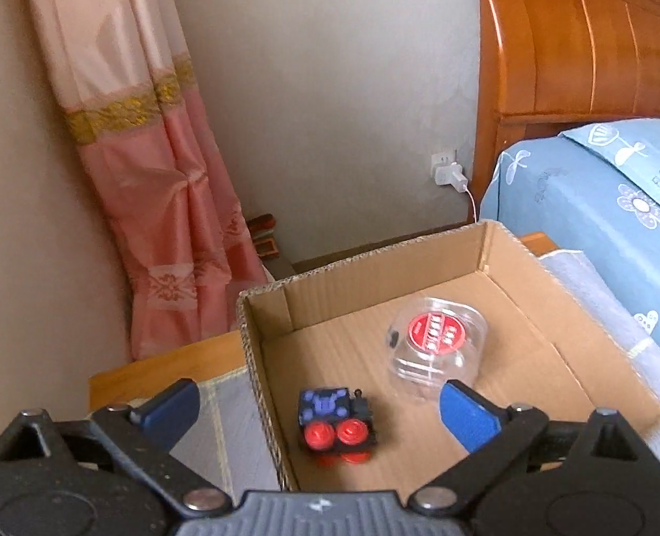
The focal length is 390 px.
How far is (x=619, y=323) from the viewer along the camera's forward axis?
33.5 cm

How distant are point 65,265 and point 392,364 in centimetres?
45.9

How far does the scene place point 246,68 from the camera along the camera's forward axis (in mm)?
813

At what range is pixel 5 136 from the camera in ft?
1.107

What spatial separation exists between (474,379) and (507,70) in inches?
32.00

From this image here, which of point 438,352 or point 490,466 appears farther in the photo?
point 438,352

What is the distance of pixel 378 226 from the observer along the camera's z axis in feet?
3.978

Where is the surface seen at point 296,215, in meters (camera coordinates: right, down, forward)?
(-0.094, -0.148, 1.097)

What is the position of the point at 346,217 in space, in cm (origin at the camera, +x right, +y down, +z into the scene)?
(5.0, -14.8, 116.0)

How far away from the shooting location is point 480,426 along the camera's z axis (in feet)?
0.349

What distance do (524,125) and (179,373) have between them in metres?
0.970

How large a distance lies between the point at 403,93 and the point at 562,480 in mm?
1053

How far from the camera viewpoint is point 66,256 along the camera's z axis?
0.471m

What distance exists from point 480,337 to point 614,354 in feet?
0.365

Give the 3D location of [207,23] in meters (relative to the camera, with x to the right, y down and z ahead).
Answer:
(-0.266, -0.547, 0.718)

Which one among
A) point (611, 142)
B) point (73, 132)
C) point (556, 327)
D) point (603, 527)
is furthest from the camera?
point (611, 142)

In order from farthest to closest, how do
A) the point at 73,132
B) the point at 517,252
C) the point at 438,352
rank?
the point at 73,132
the point at 517,252
the point at 438,352

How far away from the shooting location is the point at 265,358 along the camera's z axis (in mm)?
335

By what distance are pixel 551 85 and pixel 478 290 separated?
80.7 cm

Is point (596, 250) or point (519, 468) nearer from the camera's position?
point (519, 468)

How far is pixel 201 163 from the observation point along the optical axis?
61.6 centimetres

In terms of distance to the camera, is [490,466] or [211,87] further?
[211,87]

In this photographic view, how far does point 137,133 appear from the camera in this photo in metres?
0.514
